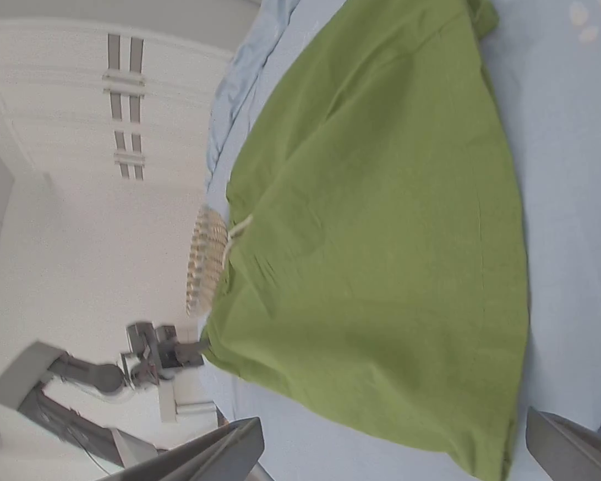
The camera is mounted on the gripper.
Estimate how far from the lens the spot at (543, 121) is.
about 9.2 cm
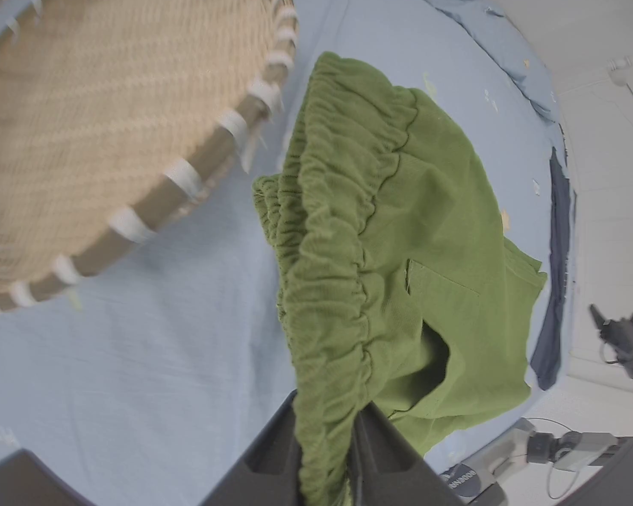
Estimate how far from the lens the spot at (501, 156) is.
about 29.8 cm
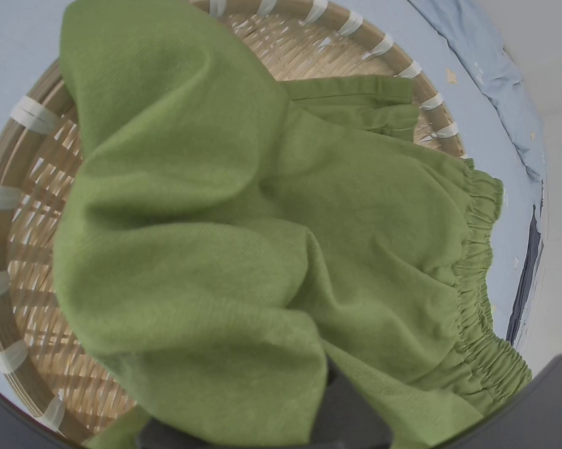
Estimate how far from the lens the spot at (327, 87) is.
about 12.3 cm
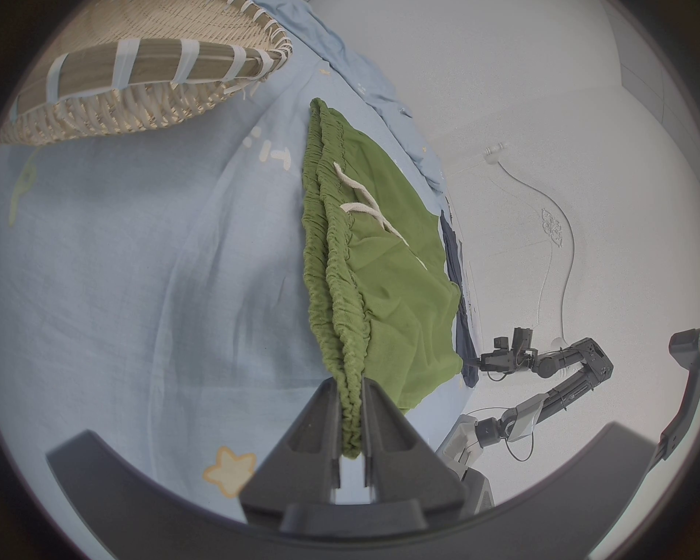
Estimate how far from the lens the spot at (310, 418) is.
about 6.0 cm
